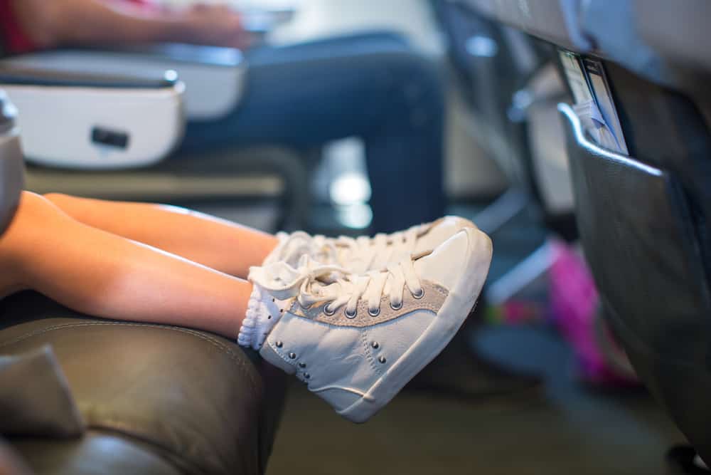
Input: Quick one: depth of the white high-top sneaker at column 371, row 321? Answer in centimetres. No need to be exact. Spell it out.
Output: Seventy-nine centimetres.
Input: Between the white high-top sneaker at column 371, row 321 and the rubber sole at column 425, row 342, how far is it? Answer in centimetres. No need to be exact. Spell it out.
Output: Four centimetres.
Input: i need the depth for the rubber sole at column 425, row 342
Answer in centimetres. No need to be exact. Spell it out.
Output: Seventy-eight centimetres.
